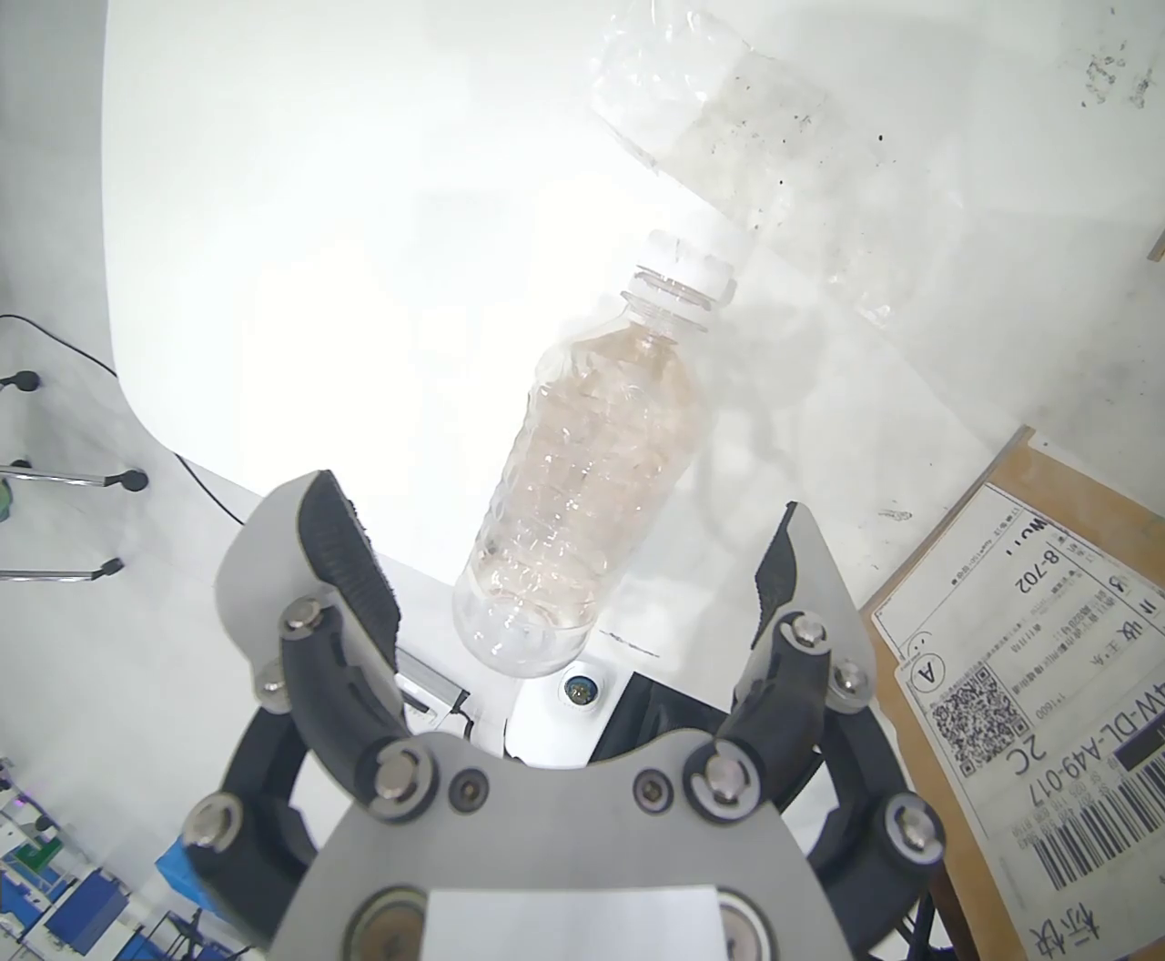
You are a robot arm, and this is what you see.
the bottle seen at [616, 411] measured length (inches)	7
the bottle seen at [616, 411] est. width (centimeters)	6
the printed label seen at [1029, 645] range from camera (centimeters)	12
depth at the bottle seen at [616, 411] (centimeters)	15
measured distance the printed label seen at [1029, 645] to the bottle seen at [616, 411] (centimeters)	15
